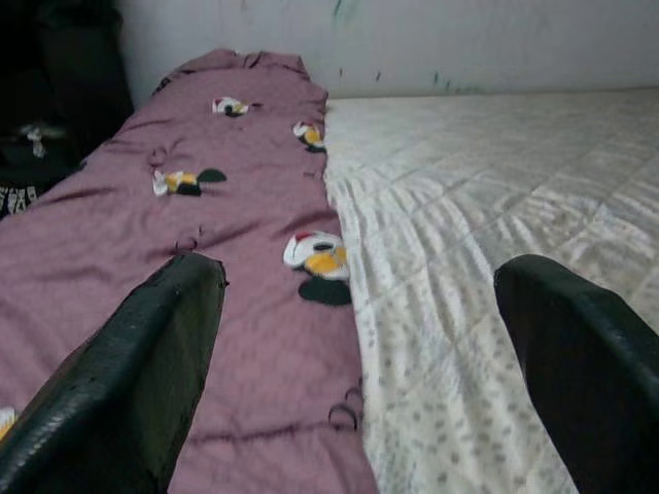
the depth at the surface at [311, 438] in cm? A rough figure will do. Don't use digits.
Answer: Twenty-eight centimetres.
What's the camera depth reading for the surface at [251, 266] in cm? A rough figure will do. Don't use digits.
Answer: Forty-six centimetres.
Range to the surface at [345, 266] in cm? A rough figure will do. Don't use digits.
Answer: Forty-eight centimetres.
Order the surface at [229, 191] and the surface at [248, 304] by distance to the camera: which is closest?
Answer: The surface at [248, 304].
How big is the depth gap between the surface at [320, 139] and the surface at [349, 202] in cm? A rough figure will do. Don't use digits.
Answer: Twenty-two centimetres.
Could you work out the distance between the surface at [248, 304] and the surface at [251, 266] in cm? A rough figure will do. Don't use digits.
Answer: Seven centimetres.
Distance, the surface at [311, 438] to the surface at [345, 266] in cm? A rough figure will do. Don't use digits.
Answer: Twenty-three centimetres.
